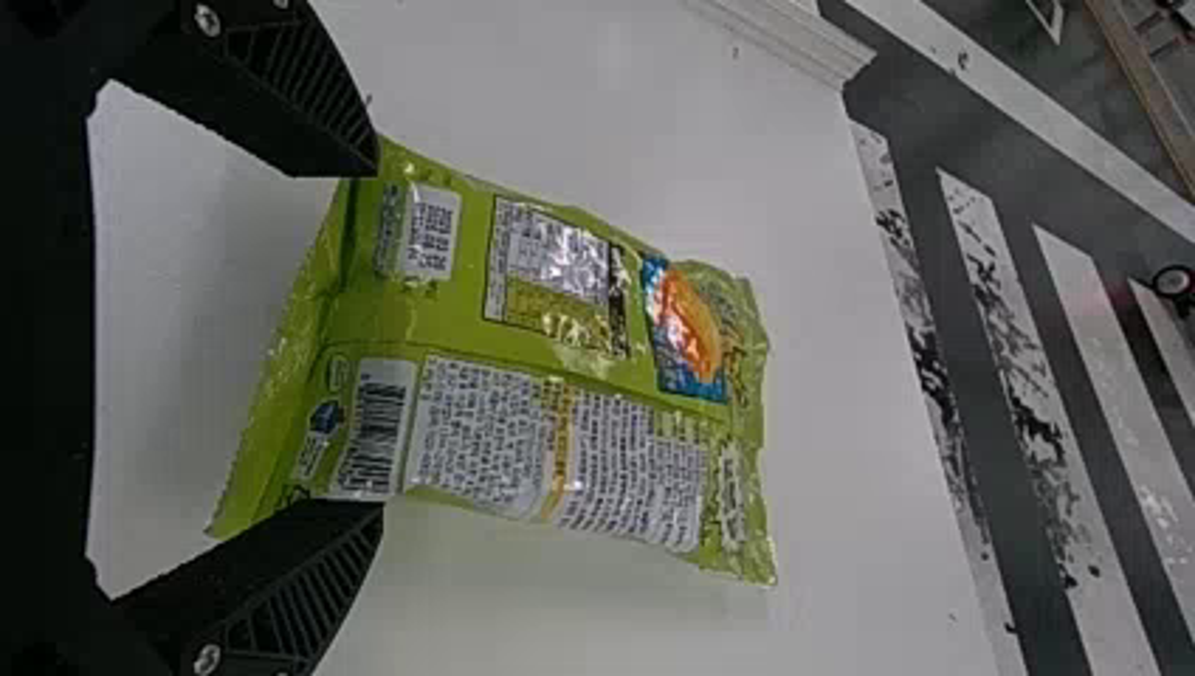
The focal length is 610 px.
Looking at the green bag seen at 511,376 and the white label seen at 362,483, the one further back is the green bag.
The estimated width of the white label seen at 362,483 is 1.6 centimeters.
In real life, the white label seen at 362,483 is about 4.4 centimeters long.
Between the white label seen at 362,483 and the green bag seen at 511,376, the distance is 6.2 centimeters.
